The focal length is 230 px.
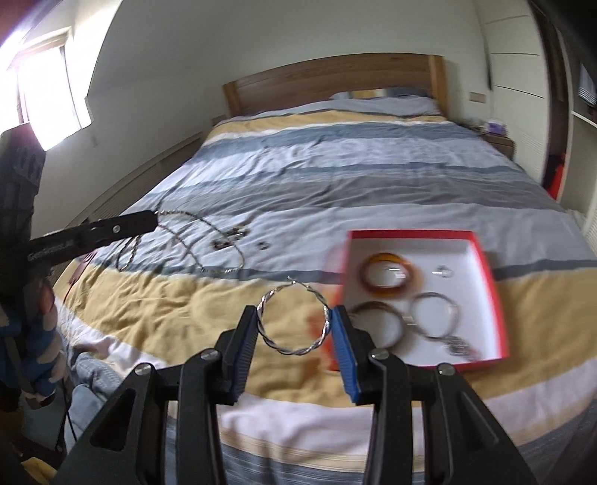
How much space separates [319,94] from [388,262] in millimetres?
1717

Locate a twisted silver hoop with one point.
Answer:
[294, 320]

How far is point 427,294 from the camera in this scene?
0.271 meters

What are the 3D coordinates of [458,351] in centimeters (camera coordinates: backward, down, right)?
(-20.0, 11.8, 19.1)

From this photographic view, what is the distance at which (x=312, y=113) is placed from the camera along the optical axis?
1.317 meters

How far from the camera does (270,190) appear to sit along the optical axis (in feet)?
1.992

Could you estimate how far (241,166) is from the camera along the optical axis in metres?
0.850

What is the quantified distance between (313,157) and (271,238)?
45.5 centimetres

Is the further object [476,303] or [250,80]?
[250,80]

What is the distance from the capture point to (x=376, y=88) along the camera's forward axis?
4.411 ft

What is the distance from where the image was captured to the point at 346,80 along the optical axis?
136.8cm

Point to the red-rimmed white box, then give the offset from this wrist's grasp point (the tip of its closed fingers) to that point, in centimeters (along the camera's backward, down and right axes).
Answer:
(472, 298), offset (-11.3, 2.9, 24.5)

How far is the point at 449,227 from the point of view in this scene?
344 millimetres

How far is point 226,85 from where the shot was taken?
1.576m

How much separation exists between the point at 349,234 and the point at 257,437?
30.0 cm

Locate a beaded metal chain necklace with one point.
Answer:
(194,238)

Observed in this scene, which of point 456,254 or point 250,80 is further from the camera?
point 250,80

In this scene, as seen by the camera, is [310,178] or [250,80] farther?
[250,80]

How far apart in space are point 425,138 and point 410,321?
34.56 inches

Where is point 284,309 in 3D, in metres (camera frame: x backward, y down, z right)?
(-0.309, 0.081, -0.015)
